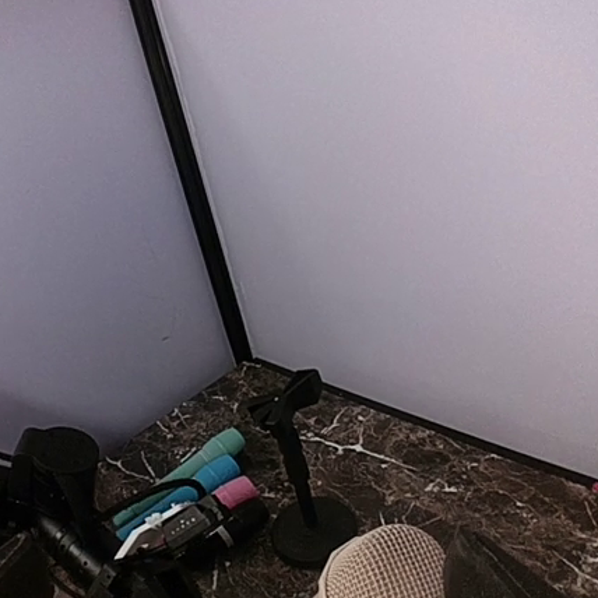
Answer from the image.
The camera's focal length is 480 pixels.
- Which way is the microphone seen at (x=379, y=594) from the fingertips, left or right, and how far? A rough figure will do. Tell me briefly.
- 5 centimeters to the right.
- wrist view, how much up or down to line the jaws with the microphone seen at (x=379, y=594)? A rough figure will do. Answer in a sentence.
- Shift 8 centimeters down to line up.
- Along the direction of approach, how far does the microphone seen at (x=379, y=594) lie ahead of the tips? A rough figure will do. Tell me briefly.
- Still 4 centimeters.
